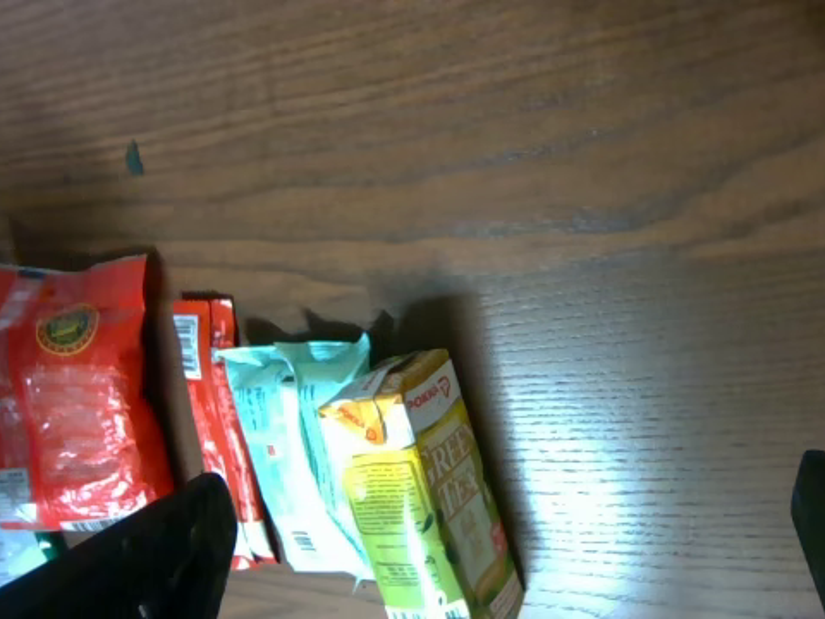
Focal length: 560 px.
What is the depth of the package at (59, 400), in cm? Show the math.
Physical size ≈ 13.8 cm
Edge pixels: (44, 270), (75, 530)
Apparent size = √((75 − 44)² + (530 − 270)²) = 262 px
Depth = focal length × physical size / apparent size = 560 × 13.8 / 262 = 29.5 cm
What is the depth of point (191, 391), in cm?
28.7
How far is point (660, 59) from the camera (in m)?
0.20
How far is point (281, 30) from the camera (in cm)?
24.1
